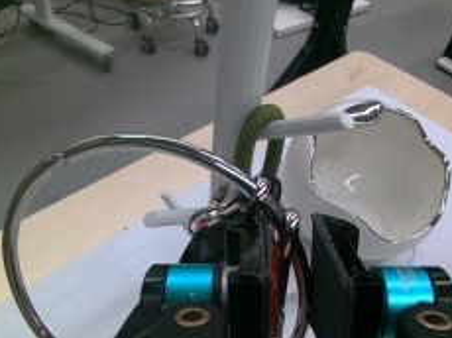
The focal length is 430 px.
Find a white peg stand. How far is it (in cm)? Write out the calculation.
Location: (244, 61)
Endpoints: (218, 75), (267, 78)
Size in the image = √((267 − 218)² + (78 − 75)²) = 49 px
Real size ≈ 1.9 cm
Distance from the camera = focal length × real size ÷ size in the image = 430 × 1.9 ÷ 49 = 16.7 cm
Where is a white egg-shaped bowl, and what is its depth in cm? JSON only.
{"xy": [378, 179], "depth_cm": 38.4}
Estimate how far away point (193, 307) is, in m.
0.073
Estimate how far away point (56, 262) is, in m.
0.363
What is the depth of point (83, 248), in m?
0.374
